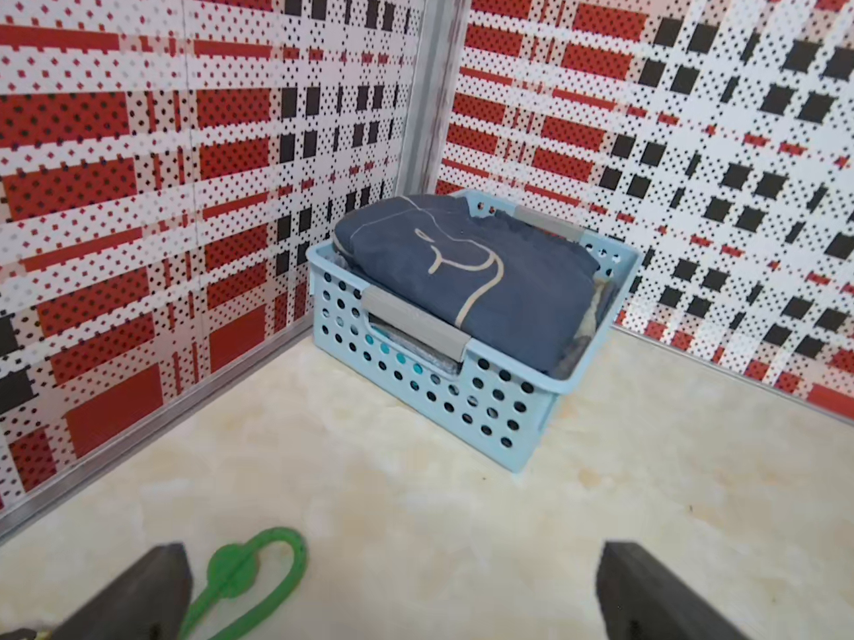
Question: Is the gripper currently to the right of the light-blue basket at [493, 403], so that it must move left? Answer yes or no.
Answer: No

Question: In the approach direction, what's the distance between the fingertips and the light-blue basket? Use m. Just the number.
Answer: 0.17

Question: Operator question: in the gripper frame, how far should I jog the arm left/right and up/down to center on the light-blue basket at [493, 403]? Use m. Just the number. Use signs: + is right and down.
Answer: [0.07, 0.09]

